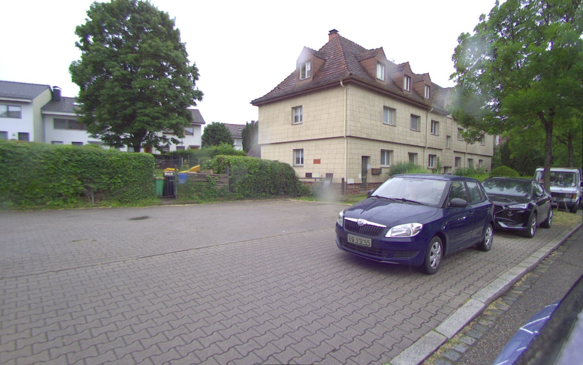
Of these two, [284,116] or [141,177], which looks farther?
[284,116]

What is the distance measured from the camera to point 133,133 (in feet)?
94.3

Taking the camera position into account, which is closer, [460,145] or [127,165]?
[127,165]

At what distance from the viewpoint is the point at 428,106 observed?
22586 millimetres

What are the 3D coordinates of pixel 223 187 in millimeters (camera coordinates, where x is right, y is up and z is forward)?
(-3038, -392, 14314)

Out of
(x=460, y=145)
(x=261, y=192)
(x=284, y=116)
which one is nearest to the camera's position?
(x=261, y=192)

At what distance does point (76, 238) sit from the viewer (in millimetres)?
5764

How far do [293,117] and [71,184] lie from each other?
42.3 feet

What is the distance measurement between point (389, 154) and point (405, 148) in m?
1.57

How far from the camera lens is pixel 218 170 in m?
15.8

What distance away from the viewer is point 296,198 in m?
16.3

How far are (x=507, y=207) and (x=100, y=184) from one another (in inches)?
504

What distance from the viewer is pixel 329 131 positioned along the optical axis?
17.4 meters

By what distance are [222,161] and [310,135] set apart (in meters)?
5.92

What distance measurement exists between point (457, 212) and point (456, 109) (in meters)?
12.1

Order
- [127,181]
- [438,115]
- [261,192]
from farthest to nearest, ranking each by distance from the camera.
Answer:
[438,115] → [261,192] → [127,181]

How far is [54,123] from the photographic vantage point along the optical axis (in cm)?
3624

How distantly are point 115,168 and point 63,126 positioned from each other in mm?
33207

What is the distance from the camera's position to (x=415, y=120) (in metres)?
22.1

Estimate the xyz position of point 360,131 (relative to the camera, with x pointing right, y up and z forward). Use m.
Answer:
(4.13, 2.60, 17.01)

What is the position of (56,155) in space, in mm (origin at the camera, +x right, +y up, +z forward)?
(-7784, 770, 10163)

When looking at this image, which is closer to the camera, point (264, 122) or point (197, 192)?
point (197, 192)

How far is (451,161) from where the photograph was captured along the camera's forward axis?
26497 mm
